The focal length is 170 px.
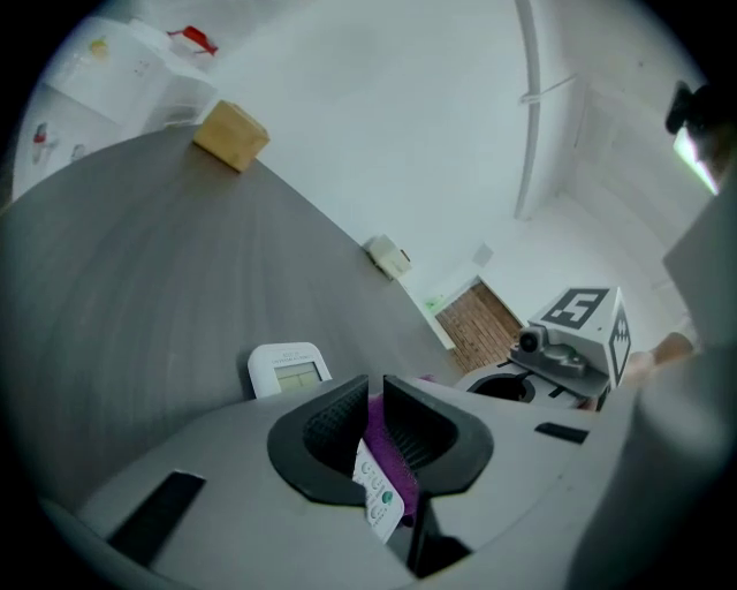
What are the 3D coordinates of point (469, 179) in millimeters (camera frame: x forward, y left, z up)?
(780, -538, 619)

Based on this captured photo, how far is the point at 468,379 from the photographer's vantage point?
0.463ft

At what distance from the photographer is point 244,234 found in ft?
0.53

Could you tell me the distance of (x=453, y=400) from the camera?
0.228ft

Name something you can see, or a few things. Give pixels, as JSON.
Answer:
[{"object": "remote control", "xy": [288, 371]}]

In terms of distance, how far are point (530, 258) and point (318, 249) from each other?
6.695 feet

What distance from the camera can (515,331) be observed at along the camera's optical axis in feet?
4.51

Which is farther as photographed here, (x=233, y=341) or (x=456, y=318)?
(x=456, y=318)

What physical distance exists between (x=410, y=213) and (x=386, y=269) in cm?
31.1

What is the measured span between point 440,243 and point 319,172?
90.7cm

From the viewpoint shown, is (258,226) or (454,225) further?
(454,225)

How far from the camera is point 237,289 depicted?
116 millimetres

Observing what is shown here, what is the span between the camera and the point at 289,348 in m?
0.12

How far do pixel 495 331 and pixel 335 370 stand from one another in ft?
6.16

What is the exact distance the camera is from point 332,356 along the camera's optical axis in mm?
159

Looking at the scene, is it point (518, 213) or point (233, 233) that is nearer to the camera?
point (233, 233)

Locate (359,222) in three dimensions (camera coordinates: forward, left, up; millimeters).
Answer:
(726, 49, 301)

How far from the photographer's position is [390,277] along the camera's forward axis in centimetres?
85.7
